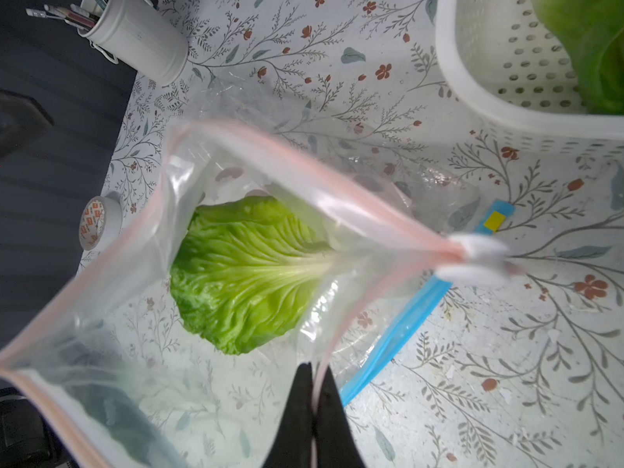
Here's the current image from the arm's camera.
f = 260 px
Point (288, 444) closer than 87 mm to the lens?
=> yes
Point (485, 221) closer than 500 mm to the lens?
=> yes
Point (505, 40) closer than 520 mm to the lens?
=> yes
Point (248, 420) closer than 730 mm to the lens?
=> yes
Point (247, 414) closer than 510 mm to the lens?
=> yes
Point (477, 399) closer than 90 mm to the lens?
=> no
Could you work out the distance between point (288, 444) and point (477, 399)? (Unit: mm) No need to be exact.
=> I get 204 mm.
